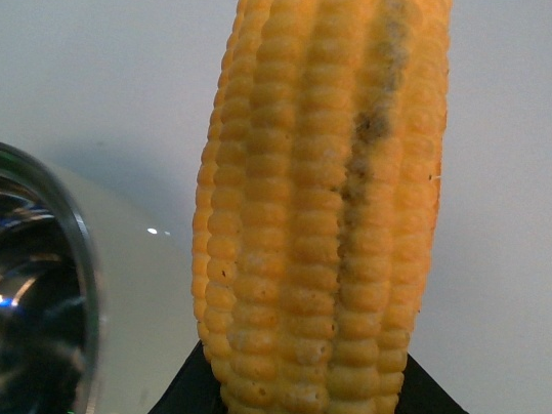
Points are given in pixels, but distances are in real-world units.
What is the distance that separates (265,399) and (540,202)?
28.6 cm

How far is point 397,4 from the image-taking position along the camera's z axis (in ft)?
0.228

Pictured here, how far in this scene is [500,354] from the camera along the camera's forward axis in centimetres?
25.3

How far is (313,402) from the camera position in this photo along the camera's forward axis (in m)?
0.064

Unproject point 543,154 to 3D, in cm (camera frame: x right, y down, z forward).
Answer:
(18.8, -3.7, 29.4)

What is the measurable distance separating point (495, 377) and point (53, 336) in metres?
0.316

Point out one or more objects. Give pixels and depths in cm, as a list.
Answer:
- corn (325, 206): 6.6 cm
- pot (85, 279): 19.3 cm

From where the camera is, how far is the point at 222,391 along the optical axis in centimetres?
6.6

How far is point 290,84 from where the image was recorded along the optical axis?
0.231 ft

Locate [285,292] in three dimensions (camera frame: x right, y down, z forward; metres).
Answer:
(0.001, 0.014, 0.066)

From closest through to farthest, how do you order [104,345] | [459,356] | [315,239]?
[315,239], [104,345], [459,356]

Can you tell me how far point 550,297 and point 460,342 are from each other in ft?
0.206

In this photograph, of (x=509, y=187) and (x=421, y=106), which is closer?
(x=421, y=106)

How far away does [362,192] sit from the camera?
0.066 meters

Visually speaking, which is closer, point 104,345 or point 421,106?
point 421,106

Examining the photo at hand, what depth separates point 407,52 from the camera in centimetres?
6.9

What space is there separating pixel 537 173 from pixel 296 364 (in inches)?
11.50

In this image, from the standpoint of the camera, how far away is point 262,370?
0.213ft
